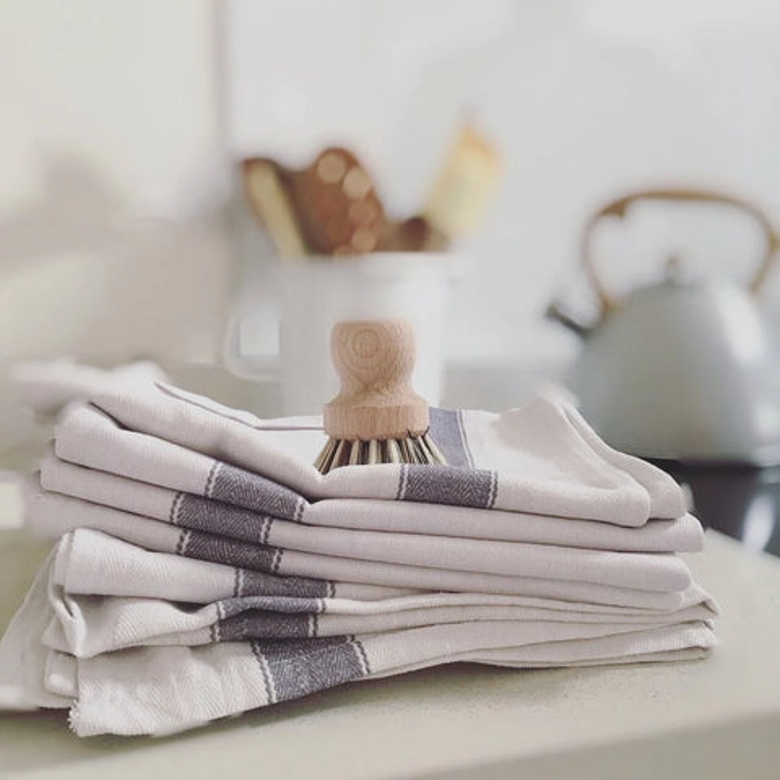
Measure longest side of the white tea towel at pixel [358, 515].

28.2 centimeters

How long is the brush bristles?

5.6 centimeters

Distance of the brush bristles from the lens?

70.7 centimeters

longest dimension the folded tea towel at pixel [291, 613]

27.6 centimeters

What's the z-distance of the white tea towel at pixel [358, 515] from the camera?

66.2 centimeters

